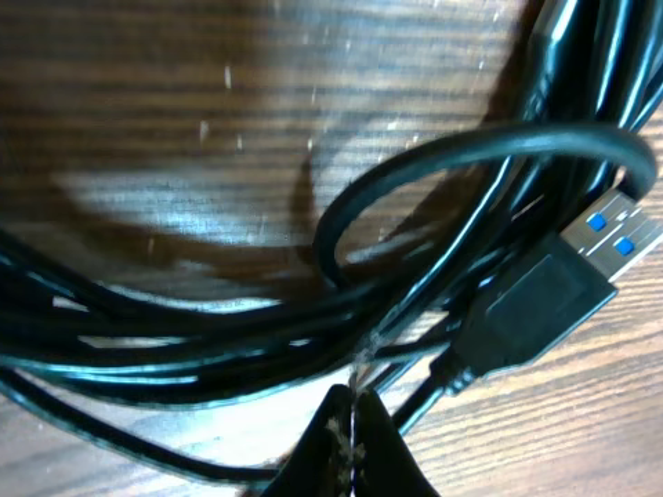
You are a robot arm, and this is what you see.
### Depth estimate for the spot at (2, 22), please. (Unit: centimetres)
I'd estimate 7.0 centimetres.

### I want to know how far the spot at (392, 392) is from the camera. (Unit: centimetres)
It's roughly 14.1 centimetres from the lens.

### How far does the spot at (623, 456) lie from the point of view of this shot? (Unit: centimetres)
Around 21.4 centimetres.

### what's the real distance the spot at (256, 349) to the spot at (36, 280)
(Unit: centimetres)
My estimate is 4.4 centimetres.

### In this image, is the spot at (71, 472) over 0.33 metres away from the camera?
No.

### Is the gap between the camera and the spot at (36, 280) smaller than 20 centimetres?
Yes.

